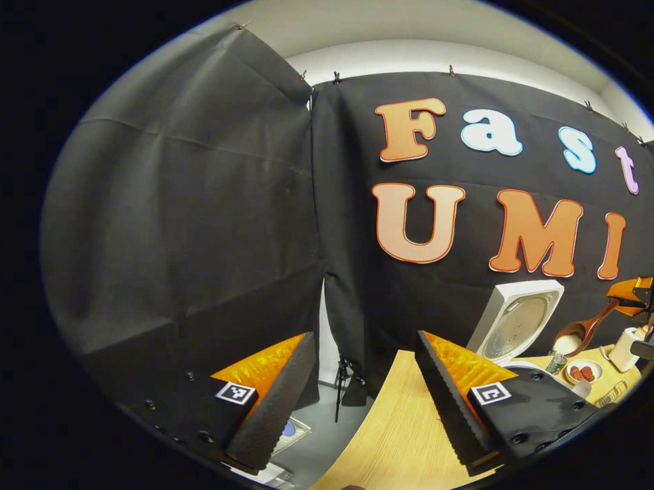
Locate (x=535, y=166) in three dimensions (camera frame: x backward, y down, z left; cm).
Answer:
(-43.7, -32.3, -69.7)

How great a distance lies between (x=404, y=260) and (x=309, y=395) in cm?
98.9

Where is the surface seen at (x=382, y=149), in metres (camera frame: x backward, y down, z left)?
(-0.747, -0.423, -0.201)

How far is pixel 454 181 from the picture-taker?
2.011 feet

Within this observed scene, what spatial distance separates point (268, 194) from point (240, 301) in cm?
34.2

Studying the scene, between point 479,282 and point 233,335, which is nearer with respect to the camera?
point 233,335

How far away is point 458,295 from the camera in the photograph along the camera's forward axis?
65.3 cm

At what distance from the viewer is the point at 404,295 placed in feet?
2.581

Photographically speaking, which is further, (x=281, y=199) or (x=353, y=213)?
(x=353, y=213)

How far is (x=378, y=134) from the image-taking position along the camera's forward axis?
0.746 m

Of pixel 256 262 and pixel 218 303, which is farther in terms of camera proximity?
pixel 256 262

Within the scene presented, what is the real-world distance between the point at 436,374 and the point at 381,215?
0.752 metres

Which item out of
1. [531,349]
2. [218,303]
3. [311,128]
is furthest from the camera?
[311,128]

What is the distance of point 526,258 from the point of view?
0.491 m

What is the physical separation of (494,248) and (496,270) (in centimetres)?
8.7

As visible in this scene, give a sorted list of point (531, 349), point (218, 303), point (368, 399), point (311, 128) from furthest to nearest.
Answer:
point (368, 399) > point (311, 128) > point (531, 349) > point (218, 303)

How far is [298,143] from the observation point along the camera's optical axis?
2.537ft

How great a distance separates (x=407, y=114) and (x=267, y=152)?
556mm

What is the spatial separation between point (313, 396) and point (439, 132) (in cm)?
156.2

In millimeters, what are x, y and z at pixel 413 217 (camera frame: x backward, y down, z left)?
(-717, -113, -304)

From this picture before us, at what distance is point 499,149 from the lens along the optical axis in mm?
507

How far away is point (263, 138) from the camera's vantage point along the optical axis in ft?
1.930

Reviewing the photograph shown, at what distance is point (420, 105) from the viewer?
2.075 ft
